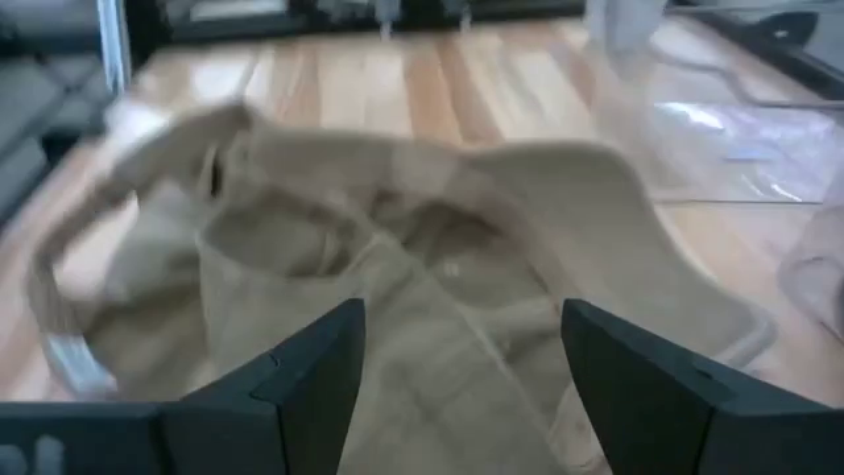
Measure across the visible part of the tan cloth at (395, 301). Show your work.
Actual size: about 39.0 cm
Edge pixels: (36, 261), (763, 342)
Apparent size = sqrt((763 - 36)^2 + (342 - 261)^2) = 731 px
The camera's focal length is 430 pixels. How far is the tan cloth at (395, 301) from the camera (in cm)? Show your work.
Depth = focal length * actual size / apparent size = 430 * 39.0 / 731 = 22.9 cm
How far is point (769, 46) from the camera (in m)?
0.474
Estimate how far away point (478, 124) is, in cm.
40.5
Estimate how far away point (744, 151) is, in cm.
36.0
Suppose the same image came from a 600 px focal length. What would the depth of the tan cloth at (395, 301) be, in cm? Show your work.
Depth = focal length * actual size / apparent size = 600 * 39.0 / 731 = 32.0 cm
